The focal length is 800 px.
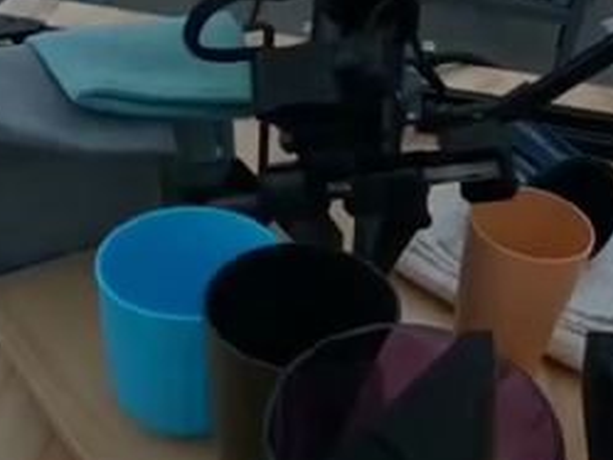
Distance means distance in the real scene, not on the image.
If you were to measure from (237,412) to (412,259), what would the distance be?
11.98 inches

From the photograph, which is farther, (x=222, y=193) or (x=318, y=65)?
(x=222, y=193)

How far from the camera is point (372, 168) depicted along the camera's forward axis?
0.432 meters

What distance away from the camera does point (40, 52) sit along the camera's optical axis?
449 mm

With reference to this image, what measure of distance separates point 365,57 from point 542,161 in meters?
0.229

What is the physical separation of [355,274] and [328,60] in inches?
4.84

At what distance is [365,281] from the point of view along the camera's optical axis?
347mm

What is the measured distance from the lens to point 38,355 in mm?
479

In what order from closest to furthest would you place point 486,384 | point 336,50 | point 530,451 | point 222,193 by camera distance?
point 486,384 → point 530,451 → point 336,50 → point 222,193

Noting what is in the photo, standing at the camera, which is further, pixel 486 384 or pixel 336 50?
pixel 336 50

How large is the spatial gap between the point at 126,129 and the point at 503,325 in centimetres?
24.1

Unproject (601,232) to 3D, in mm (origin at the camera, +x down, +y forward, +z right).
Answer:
(2, 605, 235)

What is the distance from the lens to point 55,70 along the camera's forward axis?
0.442 metres

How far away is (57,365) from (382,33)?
10.01 inches

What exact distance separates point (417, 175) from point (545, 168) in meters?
0.183

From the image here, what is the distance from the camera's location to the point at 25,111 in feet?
1.384

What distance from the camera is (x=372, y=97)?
42.0 cm

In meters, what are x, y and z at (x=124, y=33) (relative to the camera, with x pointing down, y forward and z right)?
(-0.109, 0.475, -0.097)

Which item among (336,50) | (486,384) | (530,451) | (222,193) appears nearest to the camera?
(486,384)

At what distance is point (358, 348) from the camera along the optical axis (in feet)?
0.905

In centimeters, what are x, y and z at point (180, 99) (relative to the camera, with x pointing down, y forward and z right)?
(-7.2, 46.2, -6.5)

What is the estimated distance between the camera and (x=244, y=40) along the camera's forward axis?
0.507 metres

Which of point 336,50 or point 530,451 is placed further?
point 336,50
